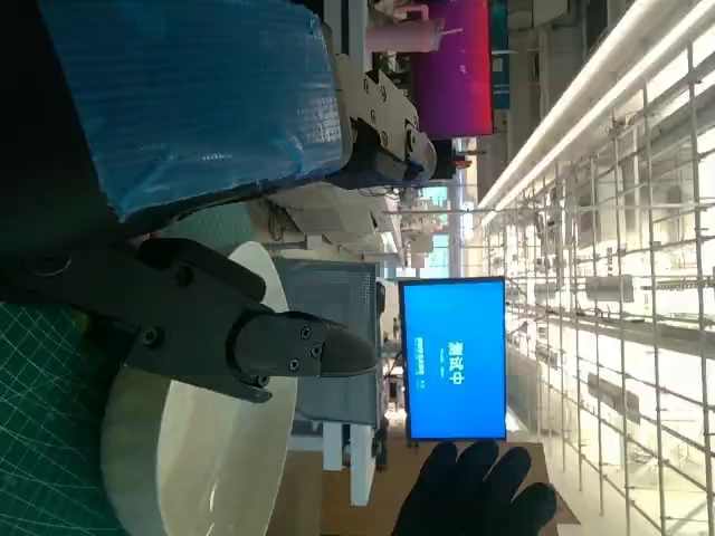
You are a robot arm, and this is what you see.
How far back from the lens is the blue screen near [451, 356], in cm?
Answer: approx. 150.6 cm
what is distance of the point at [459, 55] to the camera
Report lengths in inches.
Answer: approx. 68.3 in
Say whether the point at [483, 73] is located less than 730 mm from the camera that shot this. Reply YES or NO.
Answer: NO
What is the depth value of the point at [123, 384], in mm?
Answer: approx. 240 mm
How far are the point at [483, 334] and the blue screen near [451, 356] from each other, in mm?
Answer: approx. 131 mm
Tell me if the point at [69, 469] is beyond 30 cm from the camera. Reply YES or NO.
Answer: NO
